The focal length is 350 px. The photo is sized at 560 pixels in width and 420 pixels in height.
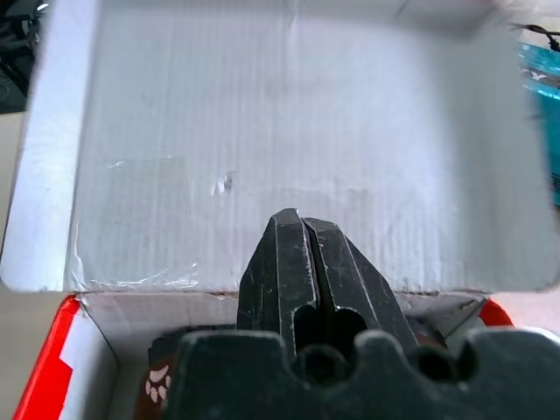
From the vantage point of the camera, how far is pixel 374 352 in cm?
5.9

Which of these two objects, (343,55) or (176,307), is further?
(343,55)

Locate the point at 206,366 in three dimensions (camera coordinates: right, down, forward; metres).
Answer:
(-0.011, 0.025, 0.056)

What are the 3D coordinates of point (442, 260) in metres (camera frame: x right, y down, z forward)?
(0.091, 0.028, 0.187)

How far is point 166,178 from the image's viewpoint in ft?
0.605

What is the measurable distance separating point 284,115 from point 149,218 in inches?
3.90

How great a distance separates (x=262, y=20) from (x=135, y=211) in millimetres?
142

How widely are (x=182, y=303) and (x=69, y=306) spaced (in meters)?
0.045

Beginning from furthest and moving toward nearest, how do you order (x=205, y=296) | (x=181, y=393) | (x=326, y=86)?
(x=326, y=86) > (x=205, y=296) > (x=181, y=393)

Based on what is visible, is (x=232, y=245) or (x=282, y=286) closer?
(x=282, y=286)

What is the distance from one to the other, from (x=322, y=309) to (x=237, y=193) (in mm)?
126

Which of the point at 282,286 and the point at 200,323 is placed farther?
the point at 200,323

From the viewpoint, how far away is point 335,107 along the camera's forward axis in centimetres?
20.4

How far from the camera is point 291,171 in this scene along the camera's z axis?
7.50 inches

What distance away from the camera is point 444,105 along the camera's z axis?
208mm

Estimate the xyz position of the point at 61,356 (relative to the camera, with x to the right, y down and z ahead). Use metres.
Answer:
(-0.084, 0.058, 0.134)

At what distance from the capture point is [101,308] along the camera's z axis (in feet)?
0.496

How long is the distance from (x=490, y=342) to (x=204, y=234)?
139 mm

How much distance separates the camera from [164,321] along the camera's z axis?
0.163 m

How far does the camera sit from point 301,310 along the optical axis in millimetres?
61

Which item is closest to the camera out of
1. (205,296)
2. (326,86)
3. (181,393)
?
(181,393)

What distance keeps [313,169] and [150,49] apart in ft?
0.402

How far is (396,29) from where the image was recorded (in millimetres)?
220
